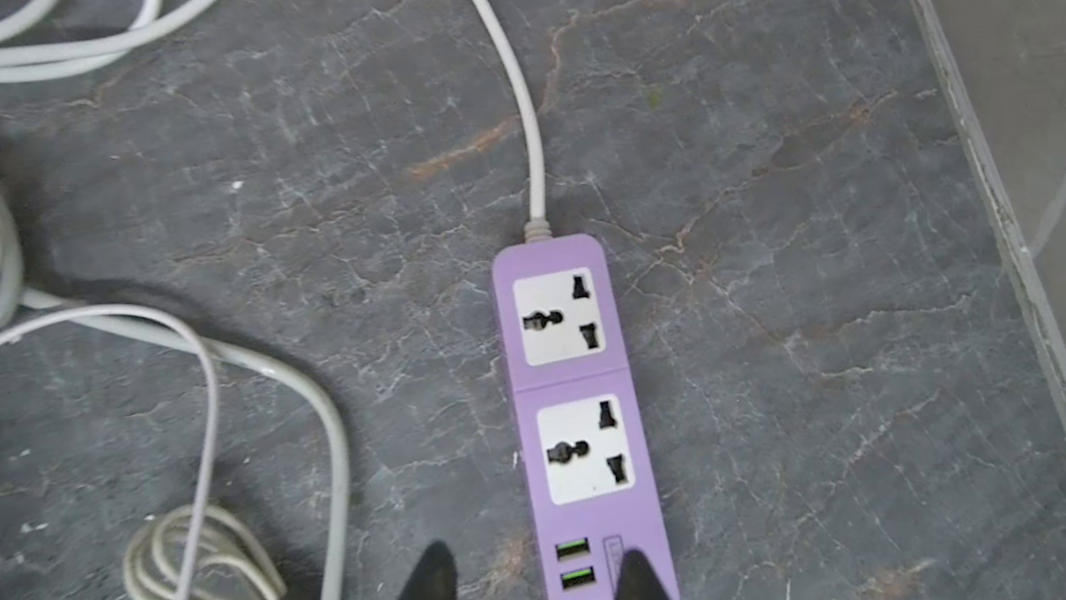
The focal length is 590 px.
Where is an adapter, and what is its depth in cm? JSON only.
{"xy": [563, 341], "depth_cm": 24.2}
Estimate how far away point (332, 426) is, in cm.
24.4
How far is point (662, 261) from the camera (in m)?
0.285
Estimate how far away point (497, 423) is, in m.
0.260
